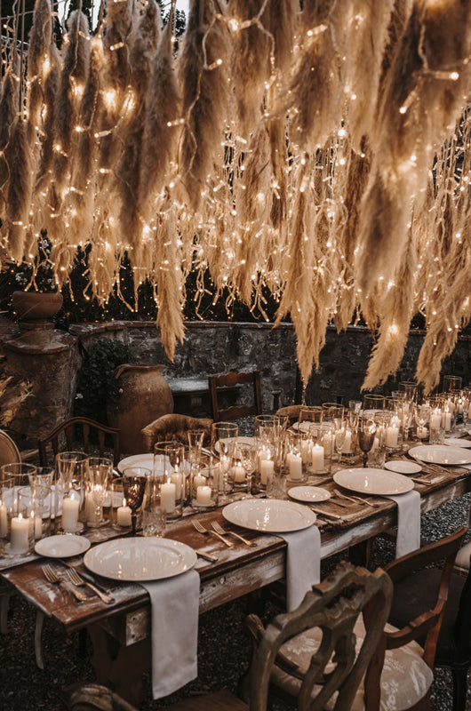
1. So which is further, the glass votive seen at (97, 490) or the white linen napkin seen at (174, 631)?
glass votive
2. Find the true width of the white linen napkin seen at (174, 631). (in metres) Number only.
0.12
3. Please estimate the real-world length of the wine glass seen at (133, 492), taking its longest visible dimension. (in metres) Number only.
0.19
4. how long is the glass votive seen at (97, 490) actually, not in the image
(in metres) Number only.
0.21
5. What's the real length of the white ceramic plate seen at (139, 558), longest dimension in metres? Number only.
0.31
